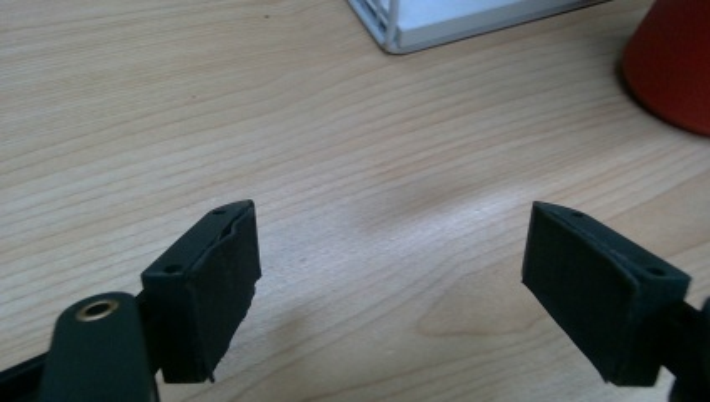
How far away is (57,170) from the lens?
0.498 ft

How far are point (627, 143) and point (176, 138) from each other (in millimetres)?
195

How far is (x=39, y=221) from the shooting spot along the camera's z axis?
0.458 ft

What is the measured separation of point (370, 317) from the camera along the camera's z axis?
0.395ft

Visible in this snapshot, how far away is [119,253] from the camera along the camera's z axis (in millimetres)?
132

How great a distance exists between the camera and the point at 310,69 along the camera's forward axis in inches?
7.12

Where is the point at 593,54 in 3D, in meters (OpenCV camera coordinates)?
(0.122, -0.075, 0.185)

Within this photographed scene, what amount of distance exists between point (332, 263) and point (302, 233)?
0.017 meters

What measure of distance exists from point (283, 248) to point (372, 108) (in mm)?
77

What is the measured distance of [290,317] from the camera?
12.1 centimetres

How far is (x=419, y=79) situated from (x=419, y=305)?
10.9 cm

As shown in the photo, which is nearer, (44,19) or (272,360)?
(272,360)

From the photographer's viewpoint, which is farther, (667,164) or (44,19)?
(44,19)

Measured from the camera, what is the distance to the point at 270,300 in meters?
0.124

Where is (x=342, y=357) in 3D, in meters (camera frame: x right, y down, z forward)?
(-0.004, 0.049, 0.114)

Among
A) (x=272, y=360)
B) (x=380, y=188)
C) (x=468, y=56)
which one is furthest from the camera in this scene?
(x=468, y=56)

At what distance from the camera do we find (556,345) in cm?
11.5

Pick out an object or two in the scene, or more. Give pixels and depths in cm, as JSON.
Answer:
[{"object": "red cup", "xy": [670, 64], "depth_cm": 14.8}]
